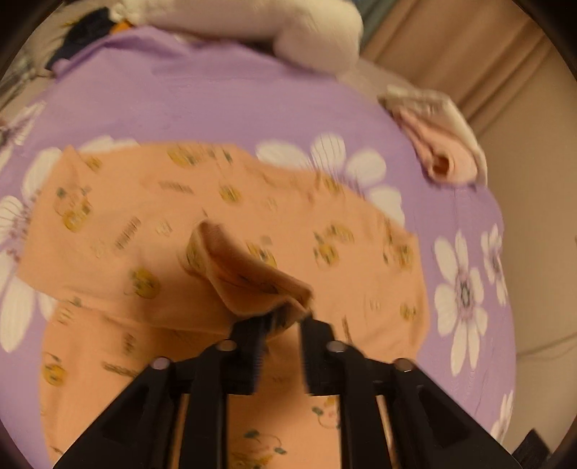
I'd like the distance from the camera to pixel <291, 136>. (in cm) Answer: 28.5 centimeters.
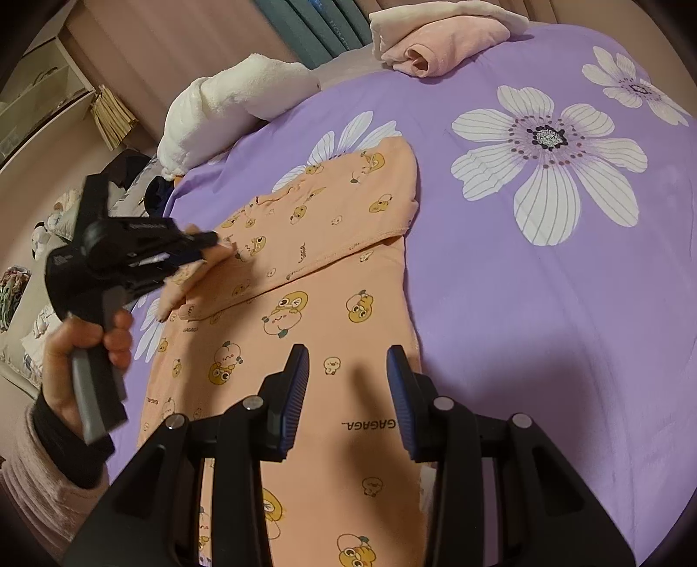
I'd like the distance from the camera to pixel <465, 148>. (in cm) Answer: 23.4 centimeters.
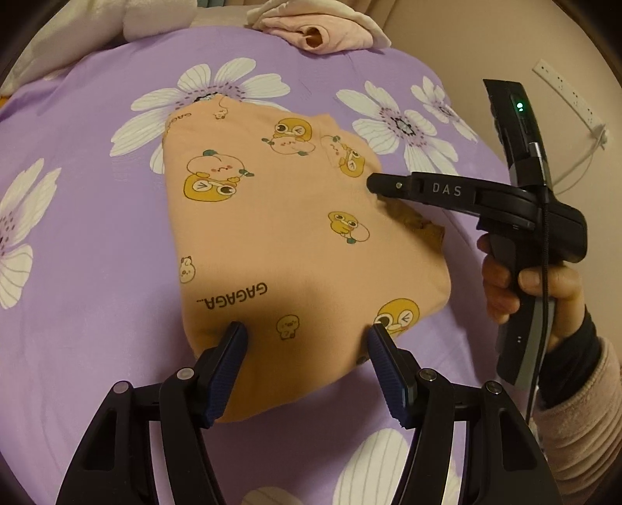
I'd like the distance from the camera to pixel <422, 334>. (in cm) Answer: 16.1 centimeters.
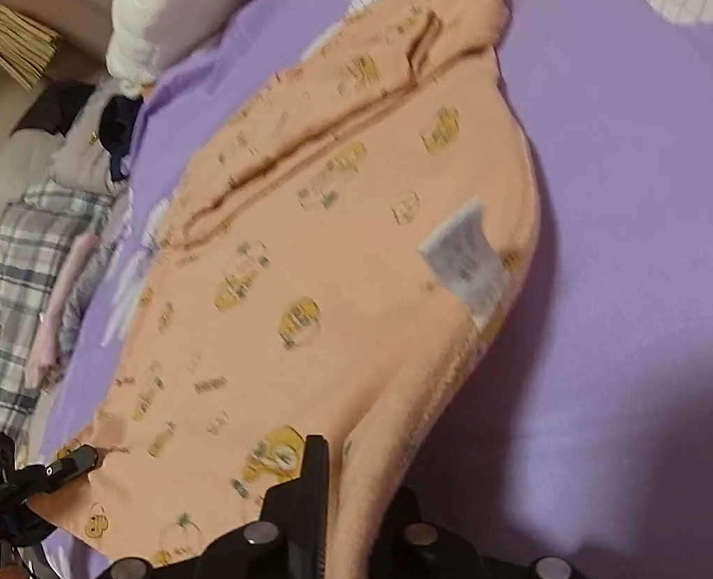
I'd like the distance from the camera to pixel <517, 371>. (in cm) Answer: 11.6 centimeters.
